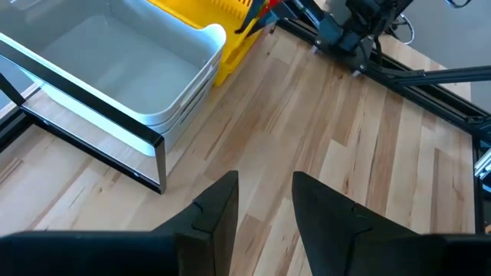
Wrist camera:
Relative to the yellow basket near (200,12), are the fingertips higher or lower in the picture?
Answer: lower
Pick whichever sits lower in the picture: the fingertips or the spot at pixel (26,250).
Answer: the spot at pixel (26,250)
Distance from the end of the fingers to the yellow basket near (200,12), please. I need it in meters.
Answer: 0.405 meters
